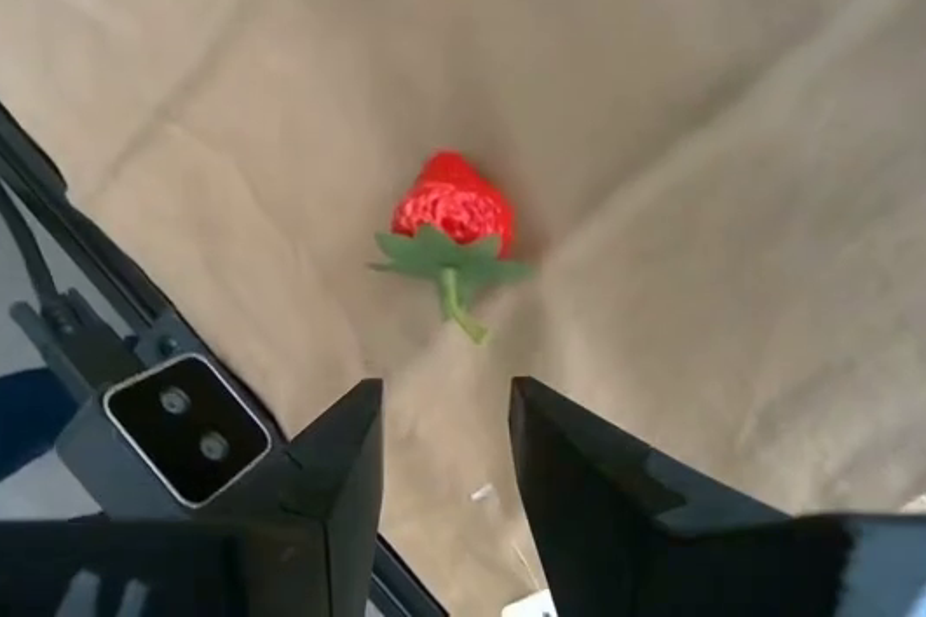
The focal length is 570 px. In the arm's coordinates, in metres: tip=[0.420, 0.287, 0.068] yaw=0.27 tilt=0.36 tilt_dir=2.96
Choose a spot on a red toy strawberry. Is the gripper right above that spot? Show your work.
Red toy strawberry: at (449, 243)
Spot straight below the gripper: (510, 320)
Offset right in the picture ≈ -0.012 m
Offset up in the picture ≈ 0.026 m
Picture right, in the arm's axes = (cos(yaw), sin(yaw)) = (cos(0.27), sin(0.27)) = (0.964, 0.267)
Picture up, in the arm's axes = (-sin(yaw), cos(yaw)) = (-0.267, 0.964)
Move = offset right * picture right + offset up * picture up = -0.012 * (0.964, 0.267) + 0.026 * (-0.267, 0.964) = (-0.019, 0.022) m
New position = tip + move = (0.420, 0.287) + (-0.019, 0.022) = (0.401, 0.309) m
Distance to move = sqrt((-0.019)^2 + 0.022^2) = 0.029 m
Lined up (within 0.02 m)? 0.029 >= 0.02, so no
